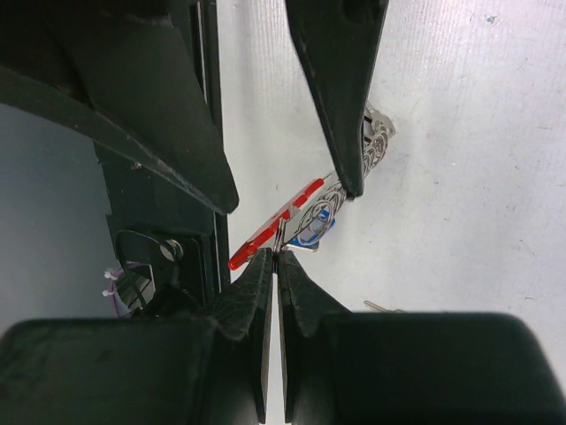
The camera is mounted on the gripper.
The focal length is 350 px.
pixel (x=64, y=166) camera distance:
16 in
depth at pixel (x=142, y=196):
16 in
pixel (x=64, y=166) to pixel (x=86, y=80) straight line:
16 in
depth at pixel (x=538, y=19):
10 in
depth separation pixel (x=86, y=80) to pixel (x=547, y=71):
7 in
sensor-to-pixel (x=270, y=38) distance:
12 in
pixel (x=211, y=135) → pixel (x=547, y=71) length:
11 in
